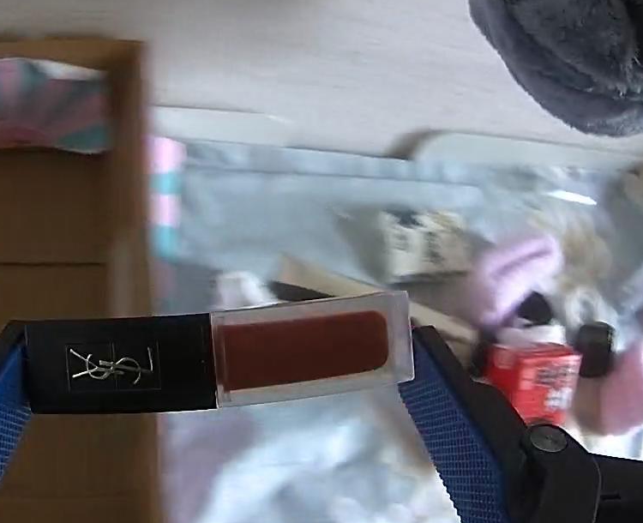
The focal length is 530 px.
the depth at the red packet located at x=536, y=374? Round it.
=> Approx. 31 centimetres.
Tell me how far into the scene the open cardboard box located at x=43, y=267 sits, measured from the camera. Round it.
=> Approx. 29 centimetres.
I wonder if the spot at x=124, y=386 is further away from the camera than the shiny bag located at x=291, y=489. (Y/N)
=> N.
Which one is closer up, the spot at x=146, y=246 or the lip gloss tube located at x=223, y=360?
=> The lip gloss tube located at x=223, y=360.
